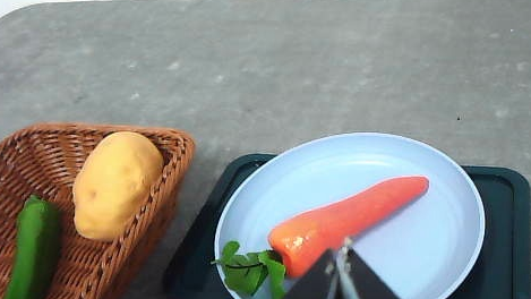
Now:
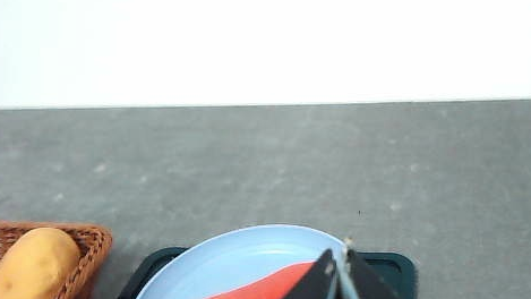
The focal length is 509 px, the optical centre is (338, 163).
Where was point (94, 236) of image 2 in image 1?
[176, 141]
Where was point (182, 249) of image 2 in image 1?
[266, 157]
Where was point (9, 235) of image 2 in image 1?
[89, 137]
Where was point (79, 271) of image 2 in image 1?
[164, 179]
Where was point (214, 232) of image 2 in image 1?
[298, 138]
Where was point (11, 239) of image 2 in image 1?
[92, 142]
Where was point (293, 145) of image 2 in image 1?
[378, 40]
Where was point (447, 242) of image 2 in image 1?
out of view
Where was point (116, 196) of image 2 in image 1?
[192, 96]
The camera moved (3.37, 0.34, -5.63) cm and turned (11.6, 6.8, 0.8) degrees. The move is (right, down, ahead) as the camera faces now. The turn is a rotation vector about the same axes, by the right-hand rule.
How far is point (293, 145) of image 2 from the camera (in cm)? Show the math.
Same point in image 1: (378, 40)
Lens distortion: small
Corrected for the turn = (378, 40) rotated by (-11.6, -6.8, -0.8) degrees = (316, 145)
Shift in x = 316 − 293 = 23 px
Pixels from centre = 316 − 338 = -22 px
Depth = (focal length × move right − pixels from centre × move ahead) / shift = (509 × 3.37 − (-22) × (-5.63)) / 23 = (1715.33 − 123.86) / 23 = 1591.47 / 23 = 69.2 cm
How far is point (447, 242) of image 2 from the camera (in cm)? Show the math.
Same point in image 1: out of view, so can't triangulate
Estimated depth ≈ 49.9 cm
